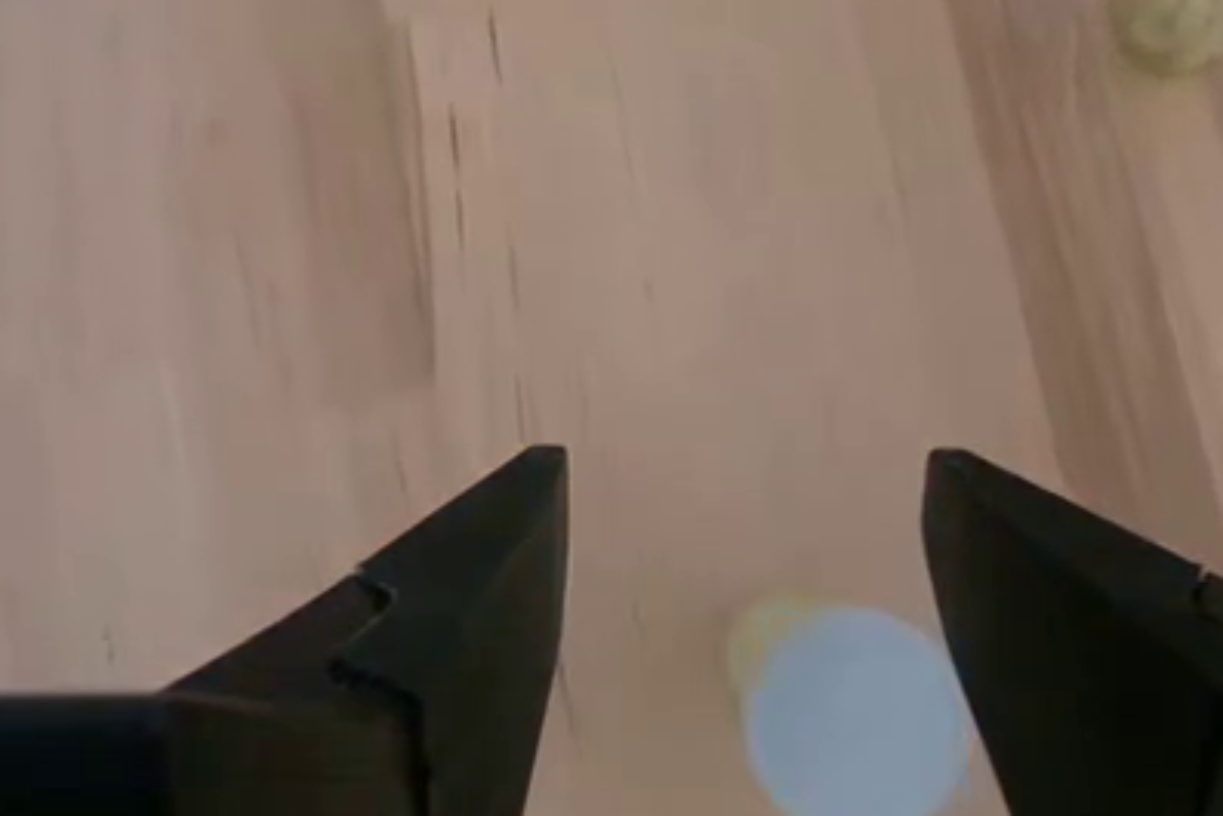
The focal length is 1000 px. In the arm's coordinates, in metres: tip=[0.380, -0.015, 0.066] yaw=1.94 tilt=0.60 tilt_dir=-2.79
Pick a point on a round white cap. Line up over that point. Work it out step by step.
Round white cap: pixel (851, 709)
Spot straight below the gripper: (717, 510)
Gap right in the image ≈ 0.013 m
Gap up in the image ≈ -0.025 m
Image right, in the arm's axes = (cos(yaw), sin(yaw)) = (cos(1.94), sin(1.94)) = (-0.361, 0.933)
Image up, in the arm's axes = (-sin(yaw), cos(yaw)) = (-0.933, -0.361)
Move = gap right × image right + gap up × image up = 0.013 × (-0.361, 0.933) + (-0.025) × (-0.933, -0.361) = (0.019, 0.021) m
New position = tip + move = (0.380, -0.015) + (0.019, 0.021) = (0.399, 0.006) m
Length of the move = √(0.019² + 0.021²) = 0.028 m
Lined up before the move (within 0.02 m)? 0.028 ≥ 0.02, so no
